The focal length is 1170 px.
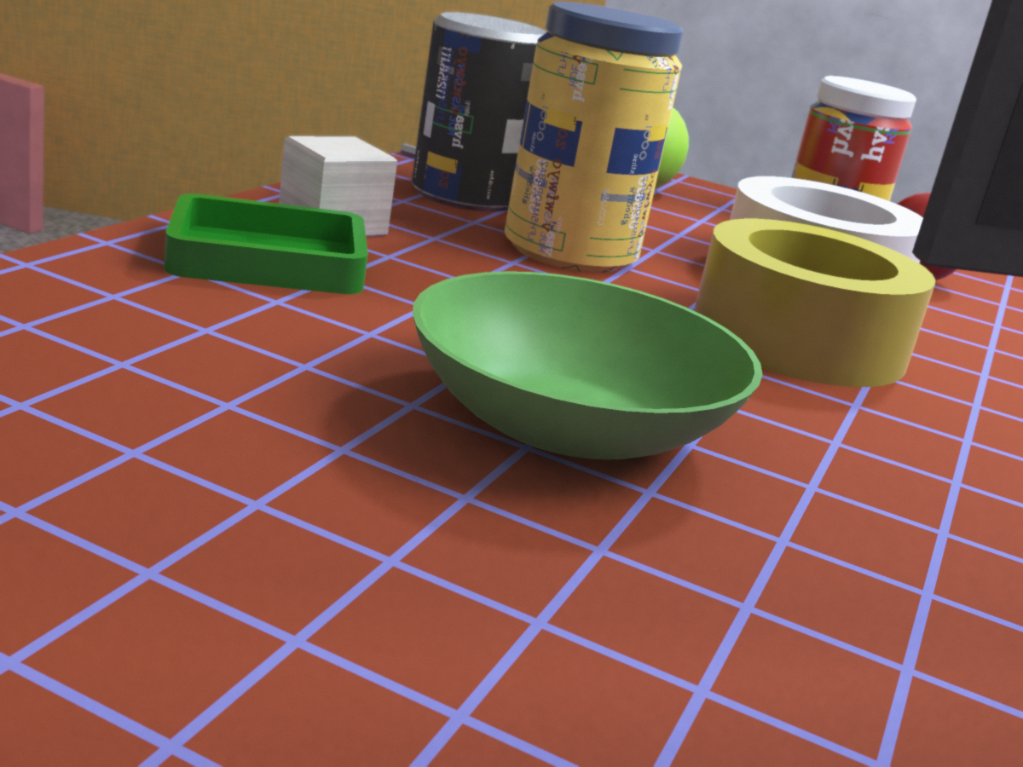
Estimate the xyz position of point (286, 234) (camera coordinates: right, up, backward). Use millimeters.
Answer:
(-119, 78, -618)

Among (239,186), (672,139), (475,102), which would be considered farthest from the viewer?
(239,186)

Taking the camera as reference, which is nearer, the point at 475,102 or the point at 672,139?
the point at 475,102

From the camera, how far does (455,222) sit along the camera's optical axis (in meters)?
0.705

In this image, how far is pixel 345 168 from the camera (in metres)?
0.622

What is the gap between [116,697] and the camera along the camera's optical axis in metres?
0.285

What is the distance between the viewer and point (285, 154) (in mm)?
645

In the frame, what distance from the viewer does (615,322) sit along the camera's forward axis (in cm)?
51.7

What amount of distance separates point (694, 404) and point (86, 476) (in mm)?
235

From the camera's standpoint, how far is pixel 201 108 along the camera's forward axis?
3.214 metres

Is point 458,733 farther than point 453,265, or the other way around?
point 453,265

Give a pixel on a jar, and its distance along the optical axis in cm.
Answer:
(592, 136), 62.2 cm

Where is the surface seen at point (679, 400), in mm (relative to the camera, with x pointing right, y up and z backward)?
(69, -7, -484)

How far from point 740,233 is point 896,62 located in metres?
0.554

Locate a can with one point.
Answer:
(473,110)

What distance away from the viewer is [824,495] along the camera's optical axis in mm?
451

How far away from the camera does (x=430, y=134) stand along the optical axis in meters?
0.725

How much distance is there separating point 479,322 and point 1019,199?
258 mm

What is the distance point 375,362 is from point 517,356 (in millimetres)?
60
